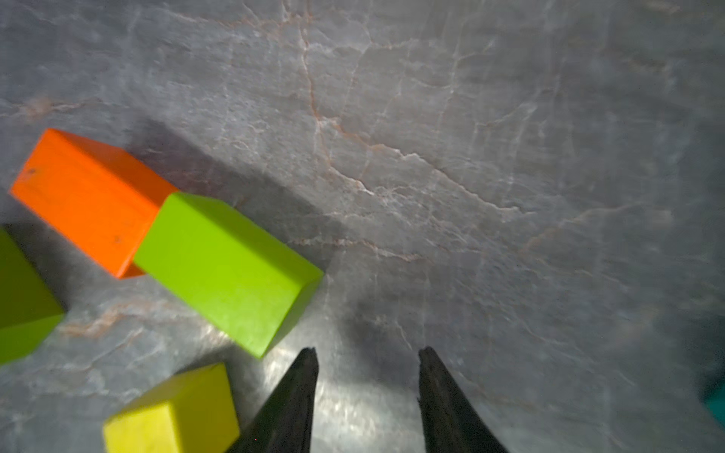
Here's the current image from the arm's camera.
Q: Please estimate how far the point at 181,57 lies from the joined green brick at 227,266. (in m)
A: 0.114 m.
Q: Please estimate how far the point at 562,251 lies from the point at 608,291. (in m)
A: 0.024 m.
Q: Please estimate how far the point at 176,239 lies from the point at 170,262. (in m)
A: 0.008 m.
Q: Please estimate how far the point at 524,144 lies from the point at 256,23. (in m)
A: 0.142 m.
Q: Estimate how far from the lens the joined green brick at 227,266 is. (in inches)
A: 3.4 in.
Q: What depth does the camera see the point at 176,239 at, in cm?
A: 8.9 cm.
